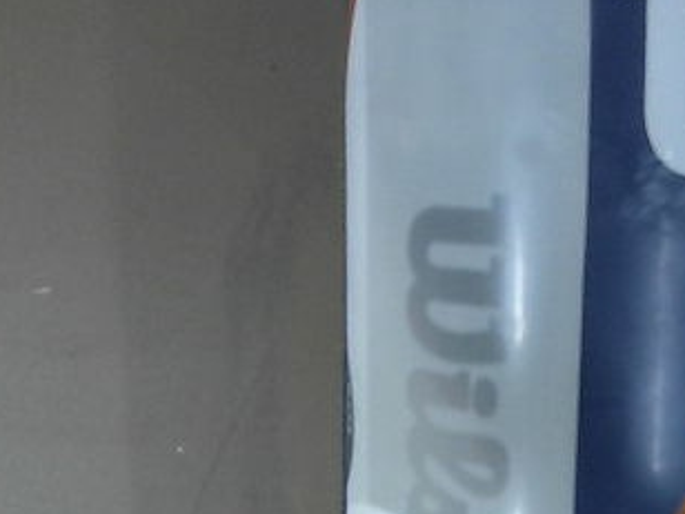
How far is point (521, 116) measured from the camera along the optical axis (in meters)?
0.144

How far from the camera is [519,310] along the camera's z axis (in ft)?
0.483

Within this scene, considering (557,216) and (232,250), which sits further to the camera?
(232,250)

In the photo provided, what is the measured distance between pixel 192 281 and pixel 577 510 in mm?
103

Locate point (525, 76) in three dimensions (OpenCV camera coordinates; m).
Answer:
(0.026, -0.025, 0.143)

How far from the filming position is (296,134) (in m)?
0.216

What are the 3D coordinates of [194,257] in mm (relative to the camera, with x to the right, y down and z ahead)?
(-31, 0, 220)

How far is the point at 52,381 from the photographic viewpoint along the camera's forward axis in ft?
0.738

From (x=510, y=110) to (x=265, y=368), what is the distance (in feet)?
0.324

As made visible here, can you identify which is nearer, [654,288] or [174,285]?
[654,288]

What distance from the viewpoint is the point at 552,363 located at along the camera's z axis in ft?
0.482

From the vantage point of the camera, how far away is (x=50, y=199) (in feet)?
0.722

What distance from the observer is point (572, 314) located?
146 millimetres

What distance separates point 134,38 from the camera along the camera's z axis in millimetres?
215

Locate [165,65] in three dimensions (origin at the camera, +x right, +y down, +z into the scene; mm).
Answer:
(-36, -39, 215)

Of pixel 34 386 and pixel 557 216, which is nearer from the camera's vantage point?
pixel 557 216

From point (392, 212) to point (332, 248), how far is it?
63mm

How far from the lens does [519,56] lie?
143 millimetres

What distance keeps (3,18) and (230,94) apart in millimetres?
47

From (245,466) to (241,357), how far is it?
0.024 meters
